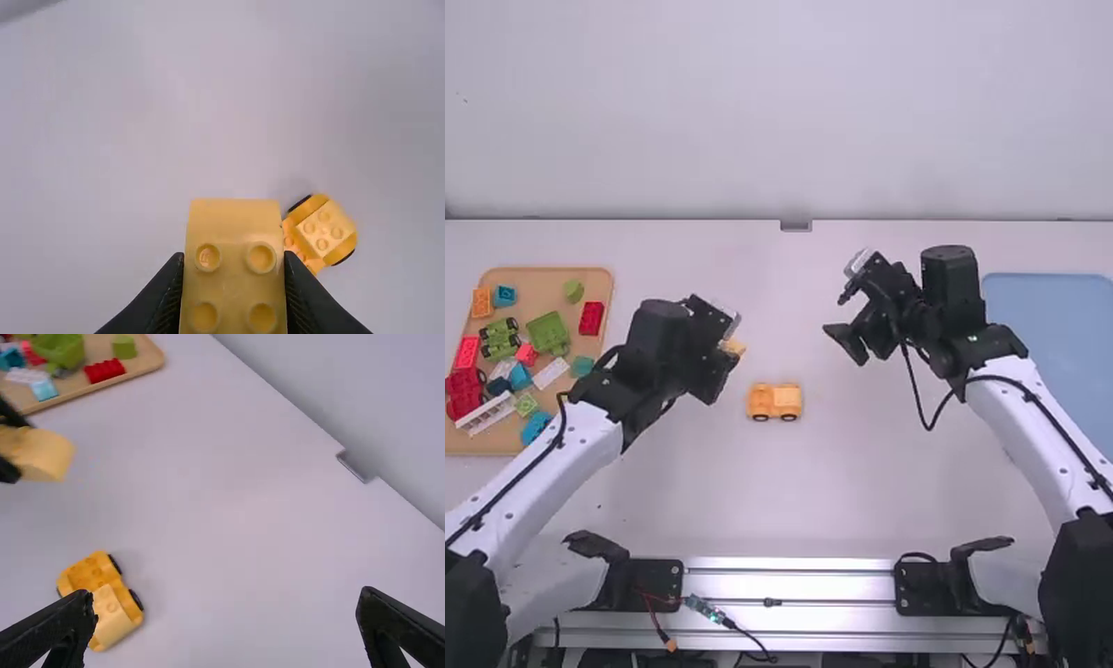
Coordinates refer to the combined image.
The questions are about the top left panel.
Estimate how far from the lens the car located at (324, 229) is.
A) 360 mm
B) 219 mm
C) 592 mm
B)
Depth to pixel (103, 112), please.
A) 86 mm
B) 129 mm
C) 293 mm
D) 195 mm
C)
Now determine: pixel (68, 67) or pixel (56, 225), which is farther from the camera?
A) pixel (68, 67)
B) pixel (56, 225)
A)
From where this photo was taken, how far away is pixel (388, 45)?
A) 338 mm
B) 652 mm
A)
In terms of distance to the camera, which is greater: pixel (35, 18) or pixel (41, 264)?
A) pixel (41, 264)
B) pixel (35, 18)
B)
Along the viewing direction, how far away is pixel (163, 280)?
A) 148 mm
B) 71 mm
B)
